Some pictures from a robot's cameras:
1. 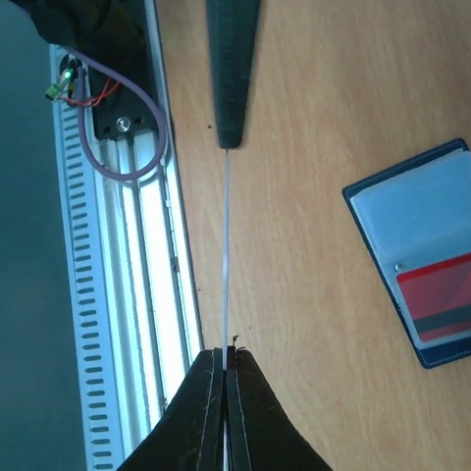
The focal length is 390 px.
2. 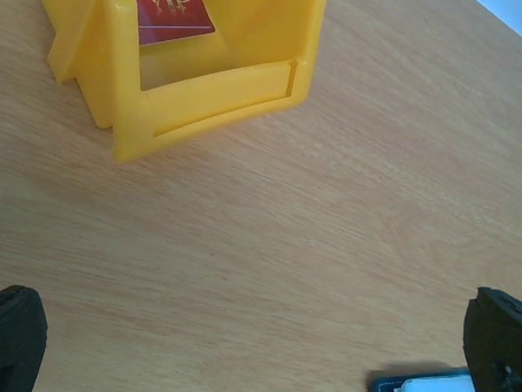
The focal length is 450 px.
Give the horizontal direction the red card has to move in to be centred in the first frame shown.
left
